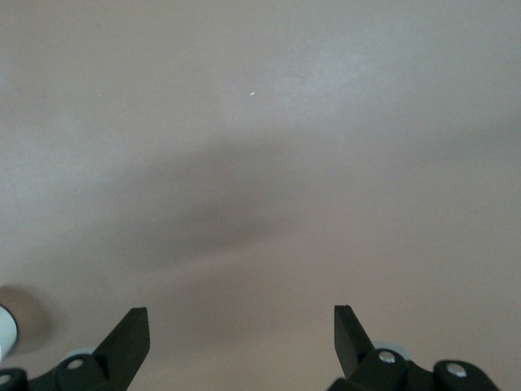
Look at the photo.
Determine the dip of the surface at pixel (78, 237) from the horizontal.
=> roughly 0°
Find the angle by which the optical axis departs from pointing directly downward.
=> roughly 13°
